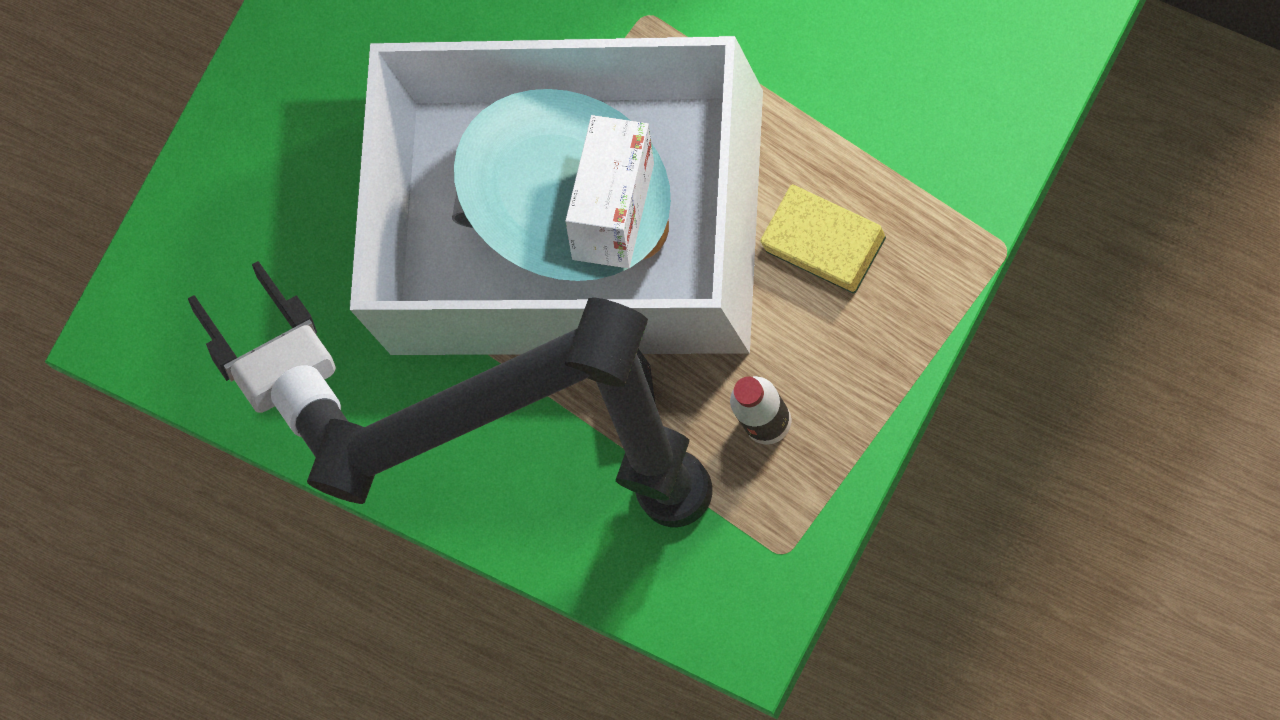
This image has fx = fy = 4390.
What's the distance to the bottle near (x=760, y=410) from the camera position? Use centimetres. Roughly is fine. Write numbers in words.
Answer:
four hundred sixty centimetres
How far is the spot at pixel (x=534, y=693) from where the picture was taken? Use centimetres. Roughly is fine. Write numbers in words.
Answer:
five hundred sixty-two centimetres
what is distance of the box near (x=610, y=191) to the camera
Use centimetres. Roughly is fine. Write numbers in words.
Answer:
four hundred fifty-eight centimetres
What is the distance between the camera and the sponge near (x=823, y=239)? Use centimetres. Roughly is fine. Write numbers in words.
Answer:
four hundred seventy centimetres
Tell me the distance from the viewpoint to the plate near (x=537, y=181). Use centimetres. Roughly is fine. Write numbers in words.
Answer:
four hundred sixty-nine centimetres
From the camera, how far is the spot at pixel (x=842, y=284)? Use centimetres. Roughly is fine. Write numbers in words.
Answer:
four hundred seventy centimetres
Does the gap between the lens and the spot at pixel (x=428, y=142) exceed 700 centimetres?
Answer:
nope
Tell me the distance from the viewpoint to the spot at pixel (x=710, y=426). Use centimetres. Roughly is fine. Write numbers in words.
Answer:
four hundred seventy-one centimetres
